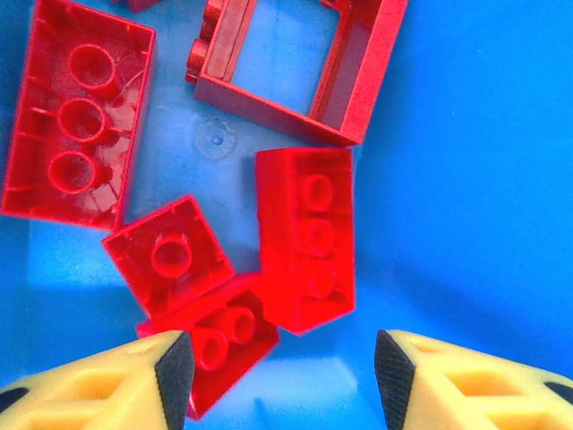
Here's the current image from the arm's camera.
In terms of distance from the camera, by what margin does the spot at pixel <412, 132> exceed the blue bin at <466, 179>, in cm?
2.5 cm.
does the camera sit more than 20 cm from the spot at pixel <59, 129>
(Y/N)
N.
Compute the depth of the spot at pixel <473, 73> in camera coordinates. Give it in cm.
10.4 cm.
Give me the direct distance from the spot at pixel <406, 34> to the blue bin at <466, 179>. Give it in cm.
6.8 cm.
